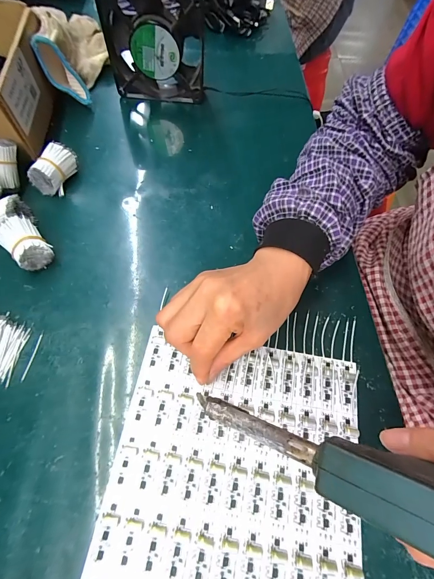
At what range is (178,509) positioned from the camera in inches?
8.69

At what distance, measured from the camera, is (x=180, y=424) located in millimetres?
245

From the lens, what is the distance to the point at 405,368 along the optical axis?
34.0 centimetres

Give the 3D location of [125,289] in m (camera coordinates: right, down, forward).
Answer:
(-0.094, 0.000, 0.295)

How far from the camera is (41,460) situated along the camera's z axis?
0.228 metres

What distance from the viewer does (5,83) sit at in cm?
28.8

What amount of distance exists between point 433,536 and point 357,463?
3.5 cm

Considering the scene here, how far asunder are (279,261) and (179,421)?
6.38 inches

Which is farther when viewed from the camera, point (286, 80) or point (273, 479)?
point (286, 80)

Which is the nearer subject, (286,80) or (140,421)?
(140,421)

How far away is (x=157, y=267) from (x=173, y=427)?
15.7 centimetres

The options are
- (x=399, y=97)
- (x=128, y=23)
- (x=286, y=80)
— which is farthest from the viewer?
(x=286, y=80)

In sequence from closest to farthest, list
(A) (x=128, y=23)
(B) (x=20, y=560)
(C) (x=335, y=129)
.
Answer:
(B) (x=20, y=560)
(C) (x=335, y=129)
(A) (x=128, y=23)

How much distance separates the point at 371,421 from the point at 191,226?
0.869ft

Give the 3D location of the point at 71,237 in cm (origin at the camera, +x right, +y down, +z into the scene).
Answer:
(-15.8, -5.6, 31.2)

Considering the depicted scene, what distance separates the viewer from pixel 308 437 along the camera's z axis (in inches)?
9.67

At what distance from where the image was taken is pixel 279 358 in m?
0.273

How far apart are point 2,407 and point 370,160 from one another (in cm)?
40.3

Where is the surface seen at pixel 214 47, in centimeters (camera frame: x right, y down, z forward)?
(-0.4, -39.7, 46.9)

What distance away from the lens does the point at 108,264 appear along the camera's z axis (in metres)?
0.305

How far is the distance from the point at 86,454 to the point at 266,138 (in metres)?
0.417

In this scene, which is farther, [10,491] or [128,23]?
[128,23]

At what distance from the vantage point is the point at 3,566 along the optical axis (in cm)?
20.0
